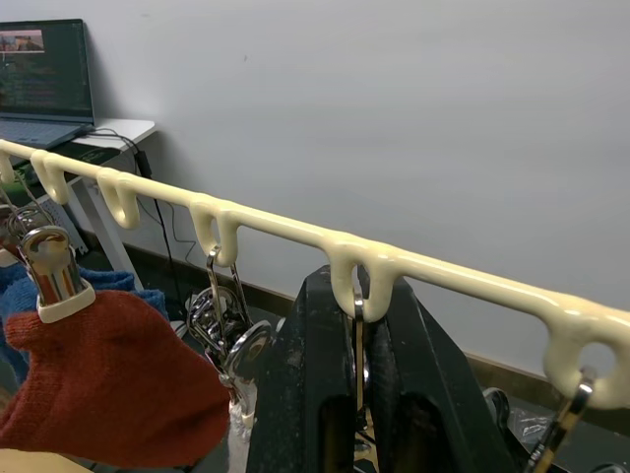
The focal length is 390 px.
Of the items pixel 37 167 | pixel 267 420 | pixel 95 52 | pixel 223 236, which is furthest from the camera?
pixel 95 52

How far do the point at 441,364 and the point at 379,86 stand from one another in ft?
2.46

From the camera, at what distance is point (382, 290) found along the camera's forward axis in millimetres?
72

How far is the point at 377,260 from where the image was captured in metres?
0.07

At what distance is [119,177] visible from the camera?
4.14 inches

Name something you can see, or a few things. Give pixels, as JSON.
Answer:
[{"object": "clip", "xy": [358, 345]}]

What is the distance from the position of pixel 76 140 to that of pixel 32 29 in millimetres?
335

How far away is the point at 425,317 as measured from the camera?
0.07 m

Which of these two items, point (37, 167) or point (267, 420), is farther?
point (37, 167)

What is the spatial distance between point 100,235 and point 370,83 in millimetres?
740

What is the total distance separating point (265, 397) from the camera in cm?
6.1

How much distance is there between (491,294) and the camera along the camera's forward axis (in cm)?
6.7

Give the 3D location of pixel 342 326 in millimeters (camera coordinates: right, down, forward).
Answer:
(5, 17, 72)

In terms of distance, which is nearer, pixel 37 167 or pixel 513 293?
pixel 513 293

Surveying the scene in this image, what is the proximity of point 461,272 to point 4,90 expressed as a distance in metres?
1.35

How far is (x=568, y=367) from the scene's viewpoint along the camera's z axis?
68 millimetres

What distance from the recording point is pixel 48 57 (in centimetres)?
96.6

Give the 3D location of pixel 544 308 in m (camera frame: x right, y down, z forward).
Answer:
(0.041, 0.013, 0.067)
